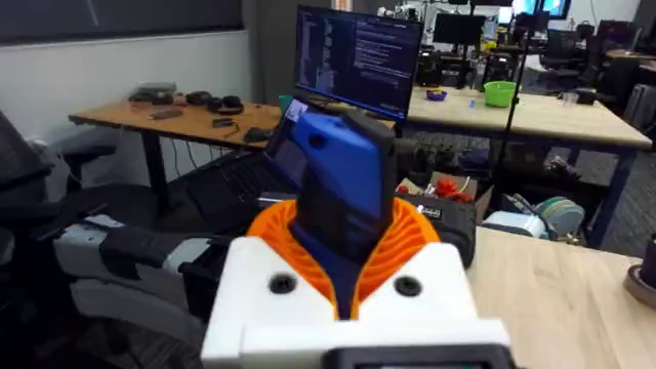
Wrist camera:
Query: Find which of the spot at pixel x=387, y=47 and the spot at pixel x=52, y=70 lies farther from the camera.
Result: The spot at pixel x=52, y=70 is the farther one.
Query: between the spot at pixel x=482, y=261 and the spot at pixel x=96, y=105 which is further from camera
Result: The spot at pixel x=96, y=105 is deeper.
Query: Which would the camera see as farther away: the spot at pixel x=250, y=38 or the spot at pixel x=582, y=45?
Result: I think the spot at pixel x=582, y=45.
